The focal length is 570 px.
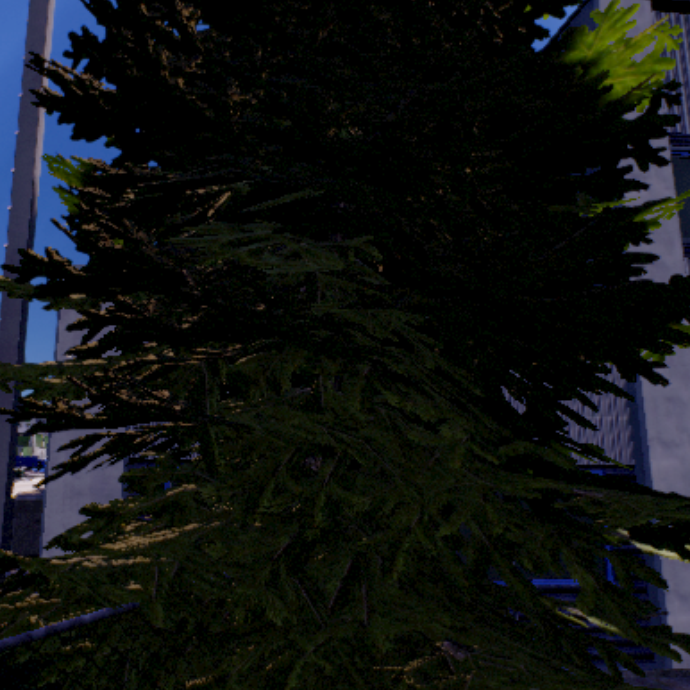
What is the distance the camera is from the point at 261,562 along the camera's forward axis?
3.04 metres

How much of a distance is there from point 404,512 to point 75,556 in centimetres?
181

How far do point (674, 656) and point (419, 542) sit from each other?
2.99 metres

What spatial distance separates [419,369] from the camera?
4.02 m

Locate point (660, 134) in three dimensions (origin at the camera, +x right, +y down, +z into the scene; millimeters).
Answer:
(1689, -1152, 3513)

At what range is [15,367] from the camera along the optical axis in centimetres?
346

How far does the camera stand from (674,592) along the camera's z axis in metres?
8.32

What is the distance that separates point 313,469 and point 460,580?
1.64 meters

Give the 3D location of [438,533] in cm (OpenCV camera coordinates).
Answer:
(41, 88, 275)

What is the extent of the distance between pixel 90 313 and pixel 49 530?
5.28 metres

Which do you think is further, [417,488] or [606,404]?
[606,404]

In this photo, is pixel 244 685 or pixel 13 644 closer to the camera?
pixel 13 644

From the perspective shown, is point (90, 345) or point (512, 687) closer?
point (512, 687)

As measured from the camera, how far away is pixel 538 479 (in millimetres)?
3490

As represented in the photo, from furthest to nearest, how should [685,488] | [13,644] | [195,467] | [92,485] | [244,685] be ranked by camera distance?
1. [685,488]
2. [92,485]
3. [195,467]
4. [244,685]
5. [13,644]

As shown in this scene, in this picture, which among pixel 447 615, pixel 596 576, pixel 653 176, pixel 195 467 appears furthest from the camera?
pixel 653 176

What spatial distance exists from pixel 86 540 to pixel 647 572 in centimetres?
354

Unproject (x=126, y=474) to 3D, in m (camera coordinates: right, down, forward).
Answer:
(-1.80, 1.06, 4.42)

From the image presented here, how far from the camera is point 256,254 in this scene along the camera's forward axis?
3.56 metres

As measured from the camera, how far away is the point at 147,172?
3966 mm

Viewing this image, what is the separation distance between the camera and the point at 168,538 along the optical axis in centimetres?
338

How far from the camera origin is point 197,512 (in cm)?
386

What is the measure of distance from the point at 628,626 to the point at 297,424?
2052mm
